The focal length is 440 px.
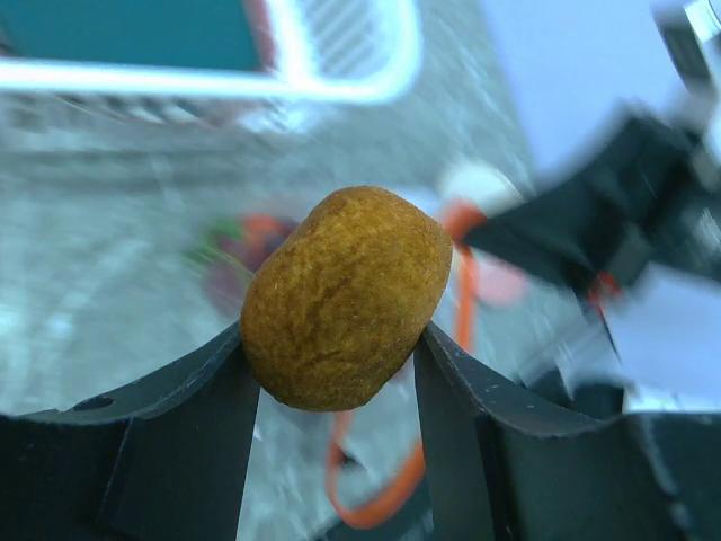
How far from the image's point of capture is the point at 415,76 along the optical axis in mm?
618

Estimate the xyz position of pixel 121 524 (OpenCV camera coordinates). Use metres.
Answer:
(-0.035, 0.037, 0.064)

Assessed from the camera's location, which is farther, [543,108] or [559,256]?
[543,108]

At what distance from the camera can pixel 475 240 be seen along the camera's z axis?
0.869 ft

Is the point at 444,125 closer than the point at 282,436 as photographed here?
No

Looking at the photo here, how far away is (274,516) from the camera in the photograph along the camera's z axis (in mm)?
398

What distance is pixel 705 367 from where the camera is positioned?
0.694 m

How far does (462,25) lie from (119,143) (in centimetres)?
58.4

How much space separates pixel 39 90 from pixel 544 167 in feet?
2.493

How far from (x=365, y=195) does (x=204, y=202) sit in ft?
1.093

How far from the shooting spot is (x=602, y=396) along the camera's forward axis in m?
0.512

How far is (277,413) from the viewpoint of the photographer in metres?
0.417

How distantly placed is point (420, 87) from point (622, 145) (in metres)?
0.431

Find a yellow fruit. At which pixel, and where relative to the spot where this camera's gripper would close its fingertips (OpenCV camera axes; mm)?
(344, 299), offset (2, -12, -44)

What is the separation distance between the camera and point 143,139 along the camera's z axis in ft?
1.166

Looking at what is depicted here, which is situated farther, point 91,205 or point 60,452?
point 91,205

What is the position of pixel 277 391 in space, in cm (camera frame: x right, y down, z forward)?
(-2.2, 3.1, 11.7)

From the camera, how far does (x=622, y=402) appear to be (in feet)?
1.627
